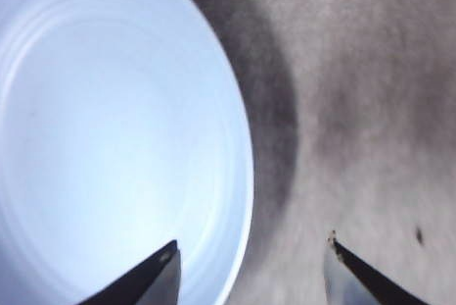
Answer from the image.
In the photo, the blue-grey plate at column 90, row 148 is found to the left of the gripper.
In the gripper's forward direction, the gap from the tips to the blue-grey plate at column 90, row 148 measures 12.1 cm.
